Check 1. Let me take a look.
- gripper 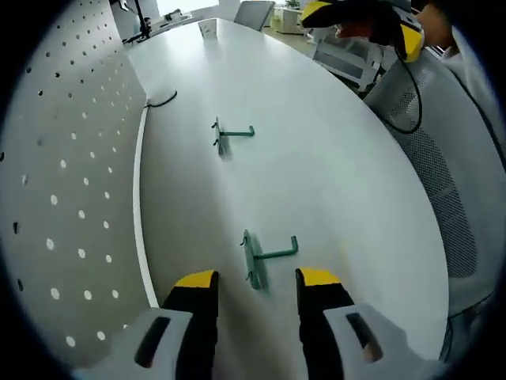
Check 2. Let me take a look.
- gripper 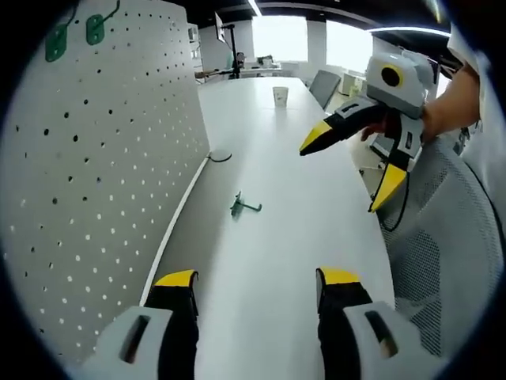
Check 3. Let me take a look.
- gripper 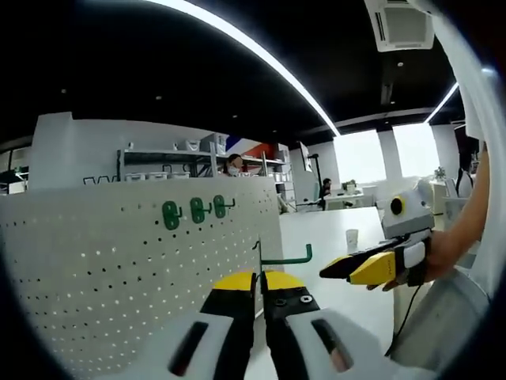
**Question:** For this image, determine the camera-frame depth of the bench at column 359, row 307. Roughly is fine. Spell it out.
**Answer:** thirty centimetres

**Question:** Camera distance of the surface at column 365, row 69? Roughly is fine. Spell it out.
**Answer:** one hundred ninety-four centimetres

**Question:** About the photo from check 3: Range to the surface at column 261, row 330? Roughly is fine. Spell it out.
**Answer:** thirty-one centimetres

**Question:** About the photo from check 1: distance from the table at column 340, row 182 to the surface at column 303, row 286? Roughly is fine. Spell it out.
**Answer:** eleven centimetres

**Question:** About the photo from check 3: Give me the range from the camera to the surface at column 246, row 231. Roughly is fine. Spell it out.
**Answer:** thirty-seven centimetres

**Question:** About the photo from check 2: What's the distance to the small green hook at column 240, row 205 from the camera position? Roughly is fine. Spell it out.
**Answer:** twenty-eight centimetres

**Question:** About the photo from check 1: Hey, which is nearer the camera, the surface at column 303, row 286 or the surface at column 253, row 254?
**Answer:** the surface at column 303, row 286

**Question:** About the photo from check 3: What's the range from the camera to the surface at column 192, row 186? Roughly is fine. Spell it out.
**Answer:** twenty-seven centimetres

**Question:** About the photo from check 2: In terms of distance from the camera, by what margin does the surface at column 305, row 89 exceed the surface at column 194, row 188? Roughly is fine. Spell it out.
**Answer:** sixty-one centimetres

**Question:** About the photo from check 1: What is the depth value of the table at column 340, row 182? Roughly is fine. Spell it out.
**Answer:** fifteen centimetres

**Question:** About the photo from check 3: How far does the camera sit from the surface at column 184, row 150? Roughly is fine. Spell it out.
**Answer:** two hundred forty-two centimetres

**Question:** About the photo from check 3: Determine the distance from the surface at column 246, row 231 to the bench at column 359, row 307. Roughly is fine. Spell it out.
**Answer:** thirty-seven centimetres

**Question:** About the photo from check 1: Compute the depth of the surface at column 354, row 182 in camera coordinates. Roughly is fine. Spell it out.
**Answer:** fifteen centimetres

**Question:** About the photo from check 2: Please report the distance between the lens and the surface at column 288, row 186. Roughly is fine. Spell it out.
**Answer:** thirty centimetres

